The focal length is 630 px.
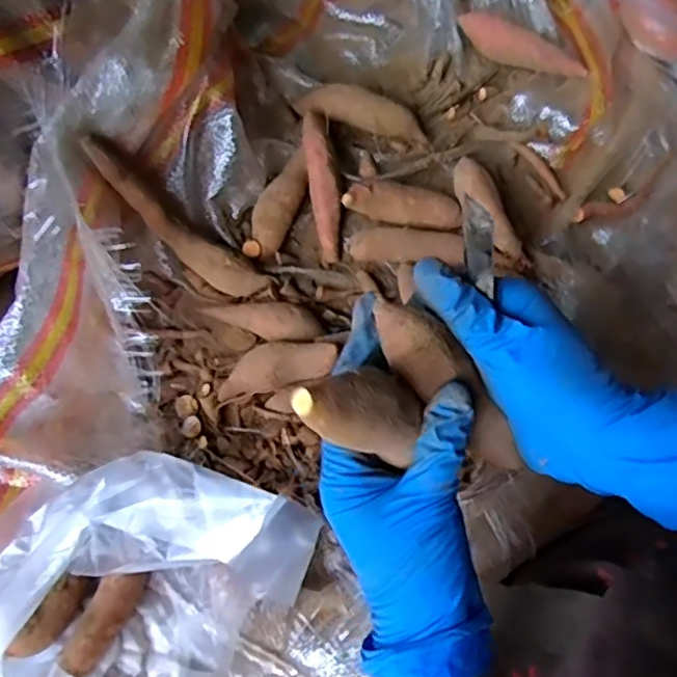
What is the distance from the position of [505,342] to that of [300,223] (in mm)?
283

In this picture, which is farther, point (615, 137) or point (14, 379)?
point (615, 137)

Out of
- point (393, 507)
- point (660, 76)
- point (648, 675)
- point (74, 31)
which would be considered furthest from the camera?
point (660, 76)

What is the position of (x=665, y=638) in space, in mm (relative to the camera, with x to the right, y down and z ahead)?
(112, 103, 216)

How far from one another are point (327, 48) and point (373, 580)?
1.551 feet

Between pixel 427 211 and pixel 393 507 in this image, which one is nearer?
pixel 393 507

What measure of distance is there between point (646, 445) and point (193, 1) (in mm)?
405

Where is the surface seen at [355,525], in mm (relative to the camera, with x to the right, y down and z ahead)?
(8, 84, 283)

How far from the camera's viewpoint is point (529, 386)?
274mm

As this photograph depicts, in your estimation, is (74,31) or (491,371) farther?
(74,31)

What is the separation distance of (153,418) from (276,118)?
0.274m

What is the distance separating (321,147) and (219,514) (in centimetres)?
30.5

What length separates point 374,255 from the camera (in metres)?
0.501

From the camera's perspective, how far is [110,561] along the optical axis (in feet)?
1.201

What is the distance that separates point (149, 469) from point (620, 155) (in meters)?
0.455

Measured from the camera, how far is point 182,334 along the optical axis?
493mm

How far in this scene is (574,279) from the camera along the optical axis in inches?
17.89

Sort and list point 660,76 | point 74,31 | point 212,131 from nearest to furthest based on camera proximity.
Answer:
point 74,31, point 212,131, point 660,76

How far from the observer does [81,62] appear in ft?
1.323

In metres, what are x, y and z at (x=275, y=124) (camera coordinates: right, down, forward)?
(-0.054, -0.184, 0.540)

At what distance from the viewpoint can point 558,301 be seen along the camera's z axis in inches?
18.22

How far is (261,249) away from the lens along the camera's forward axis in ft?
1.641

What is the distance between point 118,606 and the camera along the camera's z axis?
0.414 metres
